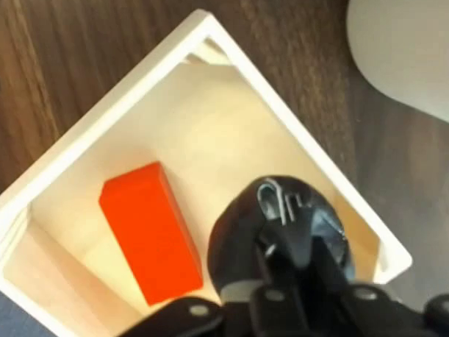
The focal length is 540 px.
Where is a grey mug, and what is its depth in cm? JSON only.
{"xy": [413, 40], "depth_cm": 17.5}
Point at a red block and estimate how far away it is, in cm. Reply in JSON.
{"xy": [151, 235], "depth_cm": 24.8}
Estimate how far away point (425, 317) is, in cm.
12.2
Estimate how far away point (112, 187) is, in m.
0.25
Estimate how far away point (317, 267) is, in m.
0.15
